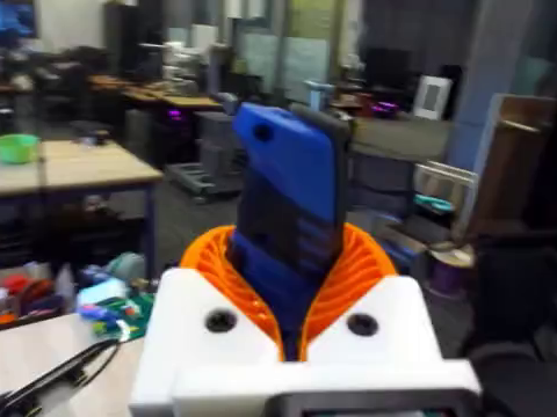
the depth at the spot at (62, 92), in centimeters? 644.5 cm
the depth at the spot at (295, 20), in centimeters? 570.7 cm
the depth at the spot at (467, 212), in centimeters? 342.7 cm
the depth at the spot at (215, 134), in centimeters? 437.4 cm
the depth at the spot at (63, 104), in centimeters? 651.0 cm
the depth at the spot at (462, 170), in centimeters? 350.4 cm
